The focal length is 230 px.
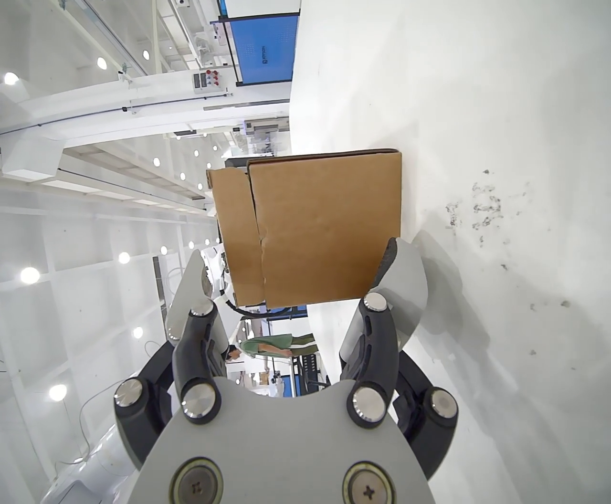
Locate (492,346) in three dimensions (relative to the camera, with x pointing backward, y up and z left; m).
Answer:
(-0.071, -0.033, -0.069)

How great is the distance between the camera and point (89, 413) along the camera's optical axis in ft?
10.509

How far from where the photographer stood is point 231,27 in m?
2.115

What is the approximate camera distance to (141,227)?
175.29 inches

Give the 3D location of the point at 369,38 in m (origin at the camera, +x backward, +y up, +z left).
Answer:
(-0.132, 0.130, -0.052)

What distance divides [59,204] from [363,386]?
463.7cm

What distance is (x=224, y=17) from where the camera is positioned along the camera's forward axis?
2.038m

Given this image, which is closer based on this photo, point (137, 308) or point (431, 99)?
point (431, 99)

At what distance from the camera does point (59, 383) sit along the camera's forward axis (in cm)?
291.5

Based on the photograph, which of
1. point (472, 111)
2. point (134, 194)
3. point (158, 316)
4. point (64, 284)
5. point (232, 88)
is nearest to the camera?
point (472, 111)

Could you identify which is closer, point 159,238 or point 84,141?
point 84,141

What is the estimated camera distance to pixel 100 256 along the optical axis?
3.687m

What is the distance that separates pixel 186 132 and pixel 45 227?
7.678 feet

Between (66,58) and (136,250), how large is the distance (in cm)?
304.7

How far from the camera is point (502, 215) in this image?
0.064 m

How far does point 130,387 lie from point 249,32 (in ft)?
10.037

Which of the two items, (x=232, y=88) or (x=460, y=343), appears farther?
(x=232, y=88)

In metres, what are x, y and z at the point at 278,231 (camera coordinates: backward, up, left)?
(-0.124, 0.008, 0.006)

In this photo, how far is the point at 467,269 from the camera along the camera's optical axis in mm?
81

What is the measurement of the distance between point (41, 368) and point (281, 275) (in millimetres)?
4320

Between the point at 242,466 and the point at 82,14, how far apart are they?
4631 millimetres

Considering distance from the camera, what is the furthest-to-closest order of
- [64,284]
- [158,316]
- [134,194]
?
[158,316] > [134,194] > [64,284]

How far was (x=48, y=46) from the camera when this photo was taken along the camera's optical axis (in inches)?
103.64
